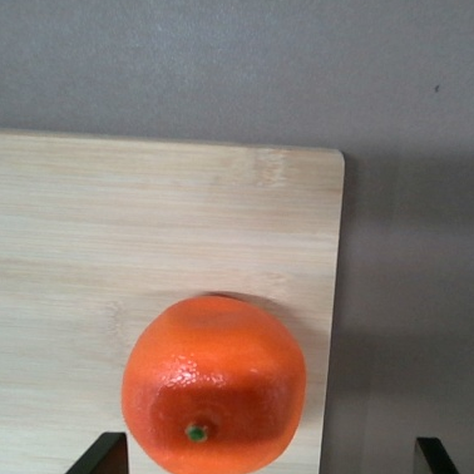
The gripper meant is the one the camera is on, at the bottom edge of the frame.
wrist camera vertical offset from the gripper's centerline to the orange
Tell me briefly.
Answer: Estimate: 2.2 cm up.
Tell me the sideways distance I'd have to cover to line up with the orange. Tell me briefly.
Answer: Close to 2.2 cm to the left.
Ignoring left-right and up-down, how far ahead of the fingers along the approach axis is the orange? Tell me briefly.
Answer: Close to 1.8 cm.
